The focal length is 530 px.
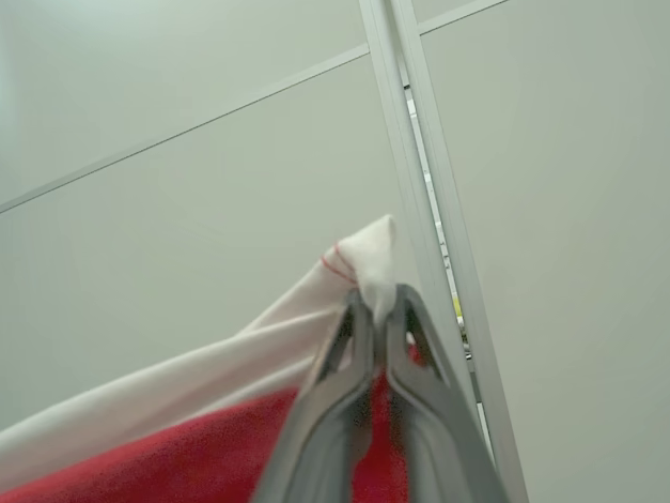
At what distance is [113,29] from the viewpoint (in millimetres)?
999

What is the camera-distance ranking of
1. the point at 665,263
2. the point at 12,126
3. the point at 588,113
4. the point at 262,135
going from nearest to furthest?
the point at 665,263 → the point at 588,113 → the point at 262,135 → the point at 12,126

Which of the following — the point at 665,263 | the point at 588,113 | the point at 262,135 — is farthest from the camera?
the point at 262,135

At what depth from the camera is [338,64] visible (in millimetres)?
793

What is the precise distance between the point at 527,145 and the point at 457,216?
0.127 meters

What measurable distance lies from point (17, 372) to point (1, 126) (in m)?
0.499

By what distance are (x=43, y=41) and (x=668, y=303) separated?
46.74 inches

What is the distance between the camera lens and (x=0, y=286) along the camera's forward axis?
1.012 metres

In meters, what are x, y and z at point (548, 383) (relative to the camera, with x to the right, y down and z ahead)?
(0.259, 0.159, 0.615)

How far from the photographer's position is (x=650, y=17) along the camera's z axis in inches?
24.53

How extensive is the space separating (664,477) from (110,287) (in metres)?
0.844

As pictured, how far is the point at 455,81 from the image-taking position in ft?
2.341

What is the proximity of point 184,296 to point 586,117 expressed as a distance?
633 millimetres

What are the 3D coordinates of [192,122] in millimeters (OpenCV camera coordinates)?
(-234, -214, 889)

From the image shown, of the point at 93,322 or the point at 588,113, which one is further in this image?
the point at 93,322

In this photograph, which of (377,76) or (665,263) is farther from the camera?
(377,76)

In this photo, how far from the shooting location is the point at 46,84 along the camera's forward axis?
1052mm

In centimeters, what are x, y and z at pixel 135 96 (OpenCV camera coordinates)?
(-35.3, -27.5, 95.4)

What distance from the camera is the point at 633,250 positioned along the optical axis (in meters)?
0.598

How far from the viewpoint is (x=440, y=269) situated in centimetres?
68.6

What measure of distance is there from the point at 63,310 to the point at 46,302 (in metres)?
0.047

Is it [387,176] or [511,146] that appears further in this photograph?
[387,176]

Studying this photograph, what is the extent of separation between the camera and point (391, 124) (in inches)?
29.05
